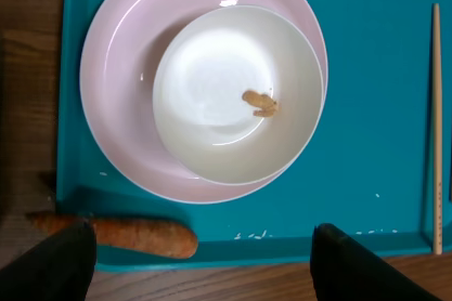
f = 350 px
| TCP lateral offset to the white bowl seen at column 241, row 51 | right by 28 mm |
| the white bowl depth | 271 mm |
